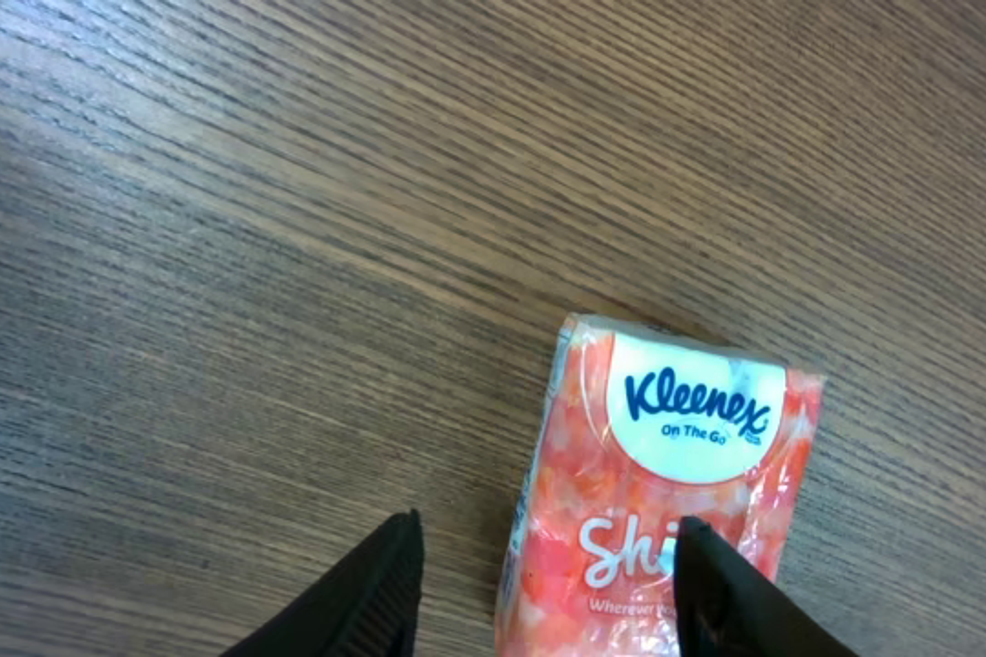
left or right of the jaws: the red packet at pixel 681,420 right
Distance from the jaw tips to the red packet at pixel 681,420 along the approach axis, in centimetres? 2.0
